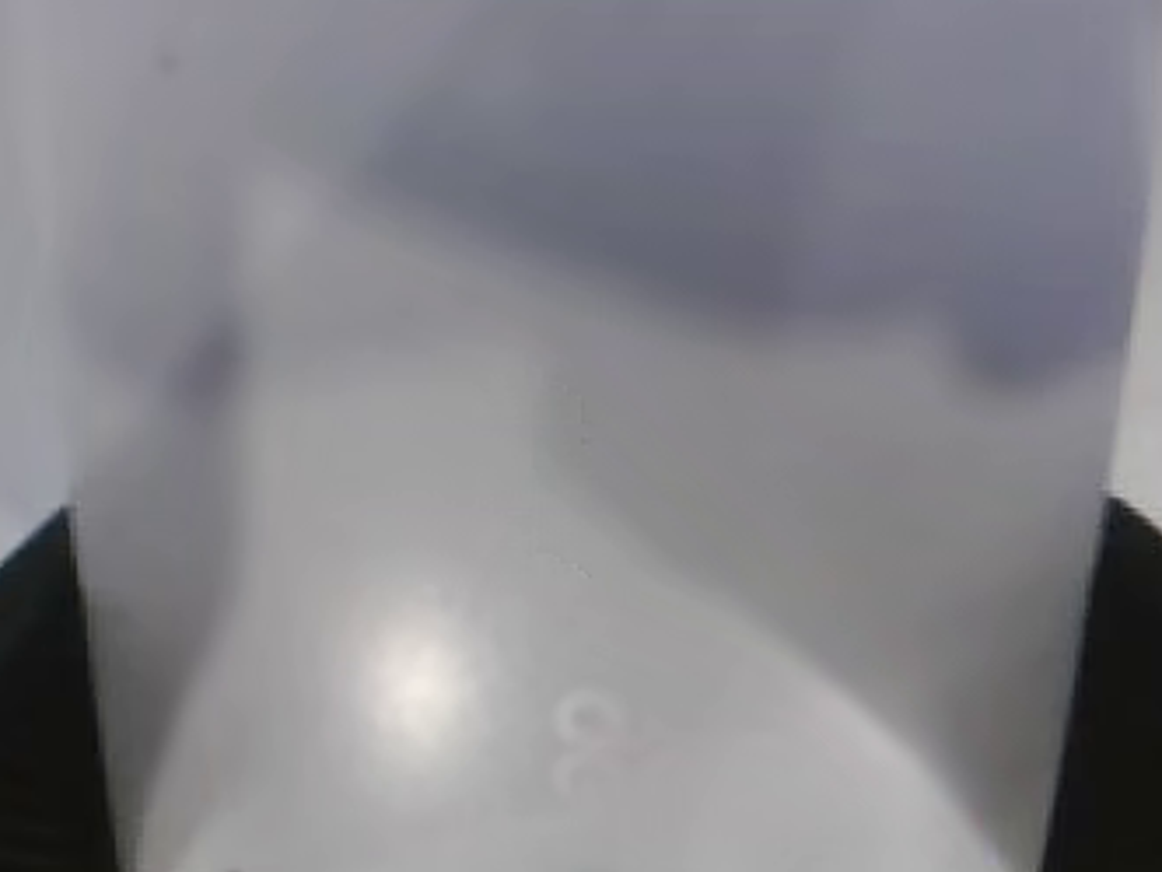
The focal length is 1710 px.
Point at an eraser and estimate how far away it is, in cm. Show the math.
Location: (593, 411)
Edges: (85, 420), (1114, 420)
Size in the image = 1114 - 85 = 1029 px
Physical size ≈ 6.1 cm
Distance = focal length * physical size / size in the image = 1710 * 6.1 / 1029 = 10.1 cm
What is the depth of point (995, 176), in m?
0.098
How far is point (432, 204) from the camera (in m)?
0.097
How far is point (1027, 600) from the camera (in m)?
0.107
